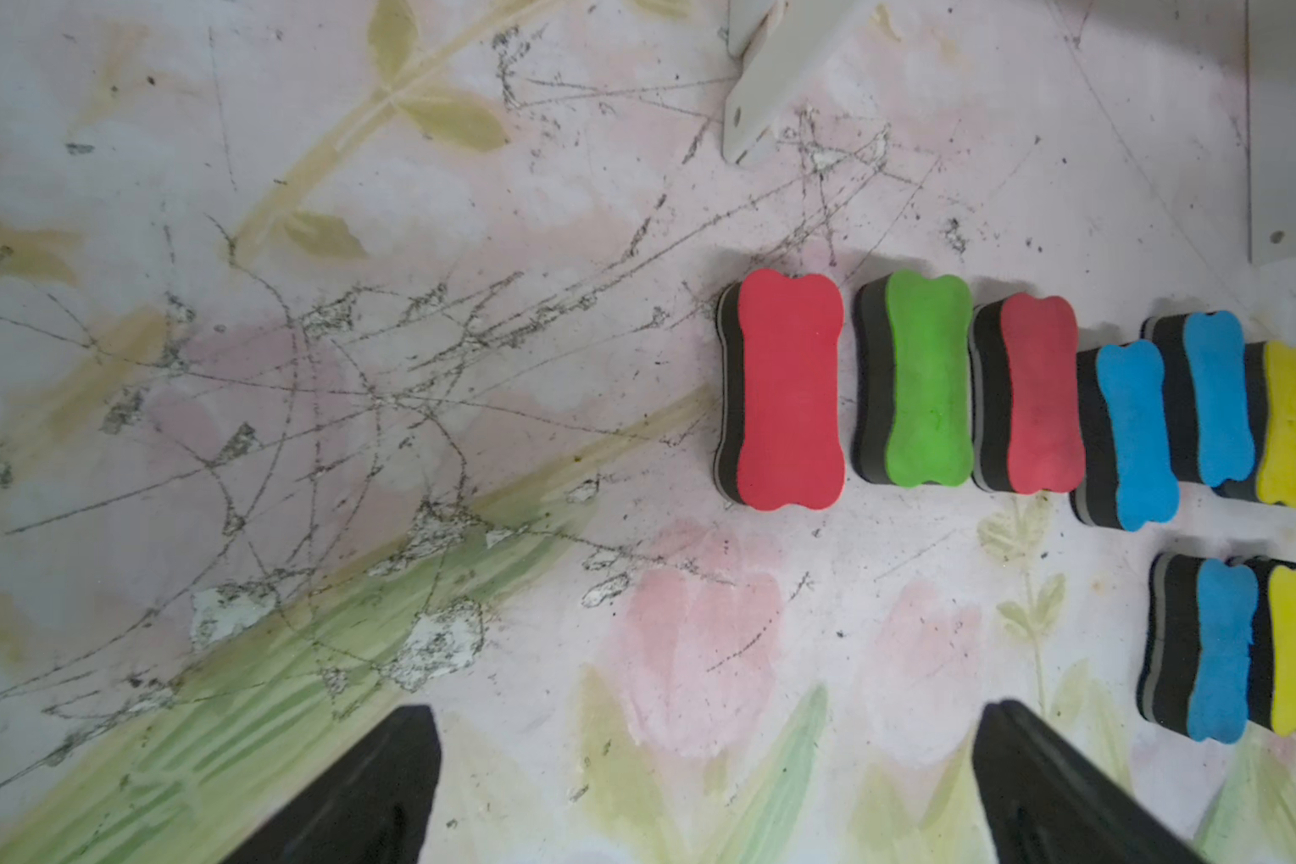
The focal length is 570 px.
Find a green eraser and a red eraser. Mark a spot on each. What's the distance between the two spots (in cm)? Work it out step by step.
Green eraser: at (913, 314), depth: about 19.9 cm
Red eraser: at (788, 311), depth: about 18.3 cm
Difference across the image: about 4.6 cm
Depth difference = 19.9 - 18.3 = 1.6 cm
Straight-line distance = sqrt(difference across the image^2 + depth difference^2) = sqrt(4.6^2 + 1.6^2) = 4.9 cm
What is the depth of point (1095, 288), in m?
0.26
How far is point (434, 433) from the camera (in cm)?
16.7
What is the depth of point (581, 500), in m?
0.18
